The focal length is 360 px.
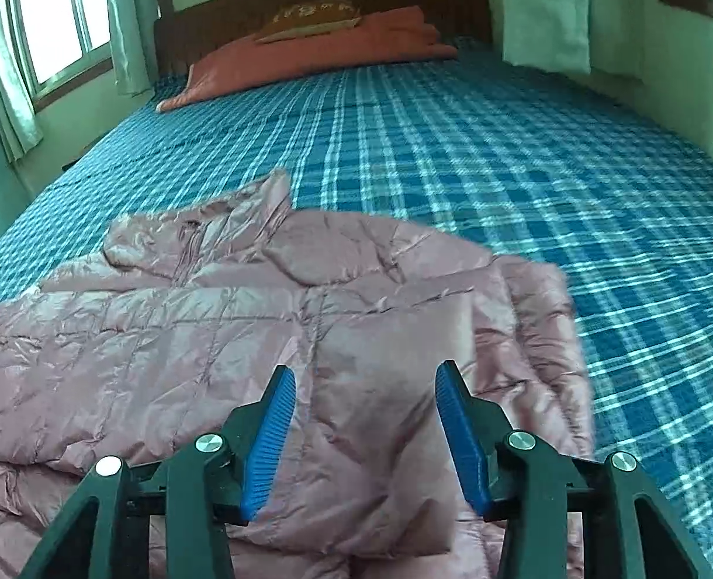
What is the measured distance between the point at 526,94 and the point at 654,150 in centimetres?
30.3

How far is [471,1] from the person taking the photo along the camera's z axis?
1104 mm

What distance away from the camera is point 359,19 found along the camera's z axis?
91.5cm

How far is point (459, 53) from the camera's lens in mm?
1003

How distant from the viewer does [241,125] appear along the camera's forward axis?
0.62m

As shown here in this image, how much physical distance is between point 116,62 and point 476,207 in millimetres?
1691

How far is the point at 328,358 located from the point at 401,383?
1.58 inches

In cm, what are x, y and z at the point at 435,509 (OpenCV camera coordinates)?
(2.9, 8.3, 11.4)

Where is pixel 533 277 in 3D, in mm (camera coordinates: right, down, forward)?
(103, -7, 191)

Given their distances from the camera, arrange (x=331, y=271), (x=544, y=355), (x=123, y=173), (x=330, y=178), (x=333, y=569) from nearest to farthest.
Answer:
(x=333, y=569) → (x=544, y=355) → (x=331, y=271) → (x=330, y=178) → (x=123, y=173)

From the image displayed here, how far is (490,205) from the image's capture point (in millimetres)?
303

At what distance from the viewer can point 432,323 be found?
176 millimetres

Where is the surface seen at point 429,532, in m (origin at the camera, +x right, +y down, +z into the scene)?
(0.027, 0.091, 0.110)

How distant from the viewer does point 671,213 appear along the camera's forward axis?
265 millimetres

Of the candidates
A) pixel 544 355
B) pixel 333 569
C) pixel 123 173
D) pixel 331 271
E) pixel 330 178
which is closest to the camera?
pixel 333 569

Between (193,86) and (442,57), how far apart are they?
0.85 metres

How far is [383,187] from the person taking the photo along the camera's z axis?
0.34 meters

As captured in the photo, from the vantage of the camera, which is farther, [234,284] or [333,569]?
[234,284]

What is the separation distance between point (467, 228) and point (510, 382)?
160mm

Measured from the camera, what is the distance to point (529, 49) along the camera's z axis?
47.0cm

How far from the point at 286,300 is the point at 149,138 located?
80.2 centimetres

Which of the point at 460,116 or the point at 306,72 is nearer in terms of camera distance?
the point at 460,116

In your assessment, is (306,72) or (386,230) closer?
(386,230)
